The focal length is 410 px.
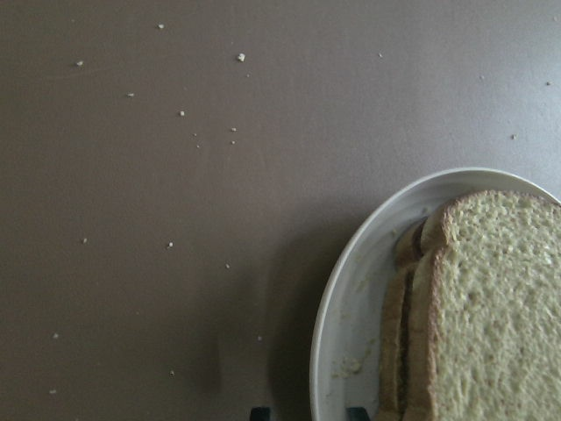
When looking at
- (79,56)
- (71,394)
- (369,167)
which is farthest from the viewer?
(369,167)

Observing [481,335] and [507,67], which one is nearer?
[481,335]

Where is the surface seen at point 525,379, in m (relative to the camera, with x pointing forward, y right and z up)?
(0.168, 0.101, -0.069)

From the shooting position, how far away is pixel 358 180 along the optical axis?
214 millimetres

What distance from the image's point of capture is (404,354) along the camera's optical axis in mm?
178

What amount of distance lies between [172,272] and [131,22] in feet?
0.38

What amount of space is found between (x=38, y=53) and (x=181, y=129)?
6.6cm

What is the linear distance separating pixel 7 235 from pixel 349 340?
0.486 ft

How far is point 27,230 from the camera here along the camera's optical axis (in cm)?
16.0

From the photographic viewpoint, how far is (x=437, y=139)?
237mm

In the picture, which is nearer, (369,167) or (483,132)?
(369,167)

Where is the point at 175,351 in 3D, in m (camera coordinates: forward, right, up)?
(0.171, -0.044, -0.058)

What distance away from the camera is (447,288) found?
6.75 inches

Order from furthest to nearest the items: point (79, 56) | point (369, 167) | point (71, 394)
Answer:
1. point (369, 167)
2. point (79, 56)
3. point (71, 394)

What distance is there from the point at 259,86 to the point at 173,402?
14.9cm

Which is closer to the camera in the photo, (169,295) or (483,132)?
(169,295)

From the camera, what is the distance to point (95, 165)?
17.2cm

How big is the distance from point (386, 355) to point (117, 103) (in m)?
0.17

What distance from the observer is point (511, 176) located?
0.699 feet

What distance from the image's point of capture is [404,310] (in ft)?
0.60

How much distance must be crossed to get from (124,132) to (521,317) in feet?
0.62

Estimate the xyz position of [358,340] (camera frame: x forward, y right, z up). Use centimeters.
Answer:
(18.7, 3.6, -5.9)

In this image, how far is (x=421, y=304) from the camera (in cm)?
17.4
